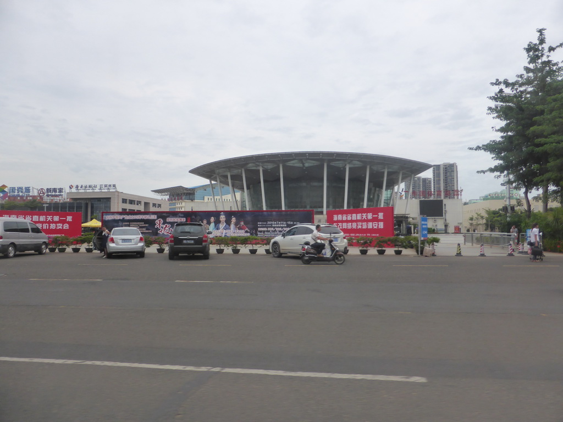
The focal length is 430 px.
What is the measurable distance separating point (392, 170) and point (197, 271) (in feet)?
191

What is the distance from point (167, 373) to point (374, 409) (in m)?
2.07

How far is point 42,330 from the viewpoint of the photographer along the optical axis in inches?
242

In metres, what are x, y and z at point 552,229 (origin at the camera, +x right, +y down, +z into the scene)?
(15.16, 1.06, 23.86)

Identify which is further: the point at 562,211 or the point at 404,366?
the point at 562,211

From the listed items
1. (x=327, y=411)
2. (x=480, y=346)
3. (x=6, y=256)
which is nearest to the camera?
(x=327, y=411)

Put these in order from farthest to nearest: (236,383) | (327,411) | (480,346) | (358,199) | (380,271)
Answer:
(358,199)
(380,271)
(480,346)
(236,383)
(327,411)

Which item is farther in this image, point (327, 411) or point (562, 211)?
point (562, 211)

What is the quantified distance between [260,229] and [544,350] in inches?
1065

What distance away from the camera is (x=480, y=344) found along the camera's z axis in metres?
5.36

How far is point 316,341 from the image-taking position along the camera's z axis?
18.2ft

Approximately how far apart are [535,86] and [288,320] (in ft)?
106

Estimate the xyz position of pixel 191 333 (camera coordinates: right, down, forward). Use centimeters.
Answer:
(-127, 172, 598)

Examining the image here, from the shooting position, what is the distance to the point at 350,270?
46.7 feet

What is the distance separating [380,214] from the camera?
2889 cm

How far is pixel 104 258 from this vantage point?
65.4ft

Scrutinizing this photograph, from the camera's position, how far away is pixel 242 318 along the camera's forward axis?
273 inches

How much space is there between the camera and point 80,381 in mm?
4113

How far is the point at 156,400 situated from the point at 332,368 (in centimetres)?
179

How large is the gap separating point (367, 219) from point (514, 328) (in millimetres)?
23845

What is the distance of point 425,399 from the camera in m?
3.66

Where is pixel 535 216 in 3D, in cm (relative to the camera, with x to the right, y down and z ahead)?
(1568, 32, 2634)

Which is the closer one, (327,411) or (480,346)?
(327,411)
